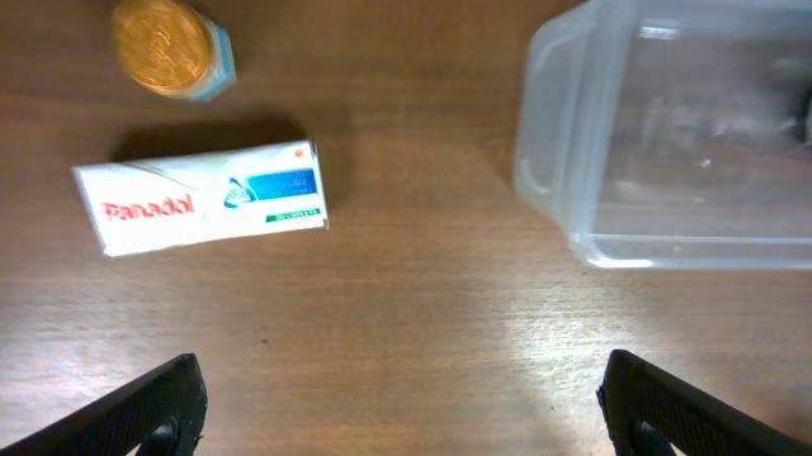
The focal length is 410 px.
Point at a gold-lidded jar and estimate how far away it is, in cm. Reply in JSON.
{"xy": [171, 47], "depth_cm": 17.7}
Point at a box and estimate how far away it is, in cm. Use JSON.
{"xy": [203, 200], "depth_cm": 22.0}
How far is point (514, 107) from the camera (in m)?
0.262
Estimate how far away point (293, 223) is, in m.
0.233
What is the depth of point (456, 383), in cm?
31.7
